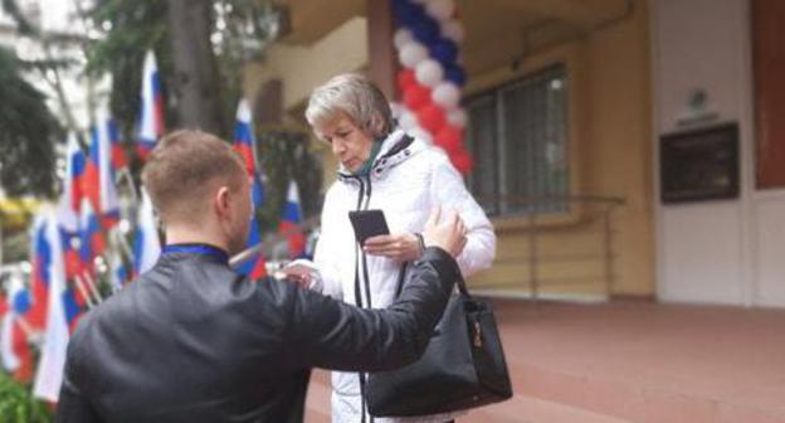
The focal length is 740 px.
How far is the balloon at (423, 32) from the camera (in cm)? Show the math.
Endpoints: (408, 27), (437, 27)
Actual span ≈ 19.9 cm
Span in pixels = 437 - 408 = 29 px
Distance = focal length · actual span / span in pixels = 740 · 19.9 / 29 = 507.8 cm
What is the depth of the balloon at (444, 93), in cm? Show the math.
Endpoints: (431, 94), (461, 94)
Actual span ≈ 20.5 cm
Span in pixels = 461 - 431 = 30 px
Distance = focal length · actual span / span in pixels = 740 · 20.5 / 30 = 505.7 cm
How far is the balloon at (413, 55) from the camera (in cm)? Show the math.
Endpoints: (400, 62), (423, 45)
Actual span ≈ 19.4 cm
Span in pixels = √((423 - 400)² + (62 - 45)²) = 29 px
Distance = focal length · actual span / span in pixels = 740 · 19.4 / 29 = 495.0 cm
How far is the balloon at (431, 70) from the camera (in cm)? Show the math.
Endpoints: (414, 72), (443, 72)
Actual span ≈ 19.7 cm
Span in pixels = 443 - 414 = 29 px
Distance = focal length · actual span / span in pixels = 740 · 19.7 / 29 = 502.7 cm
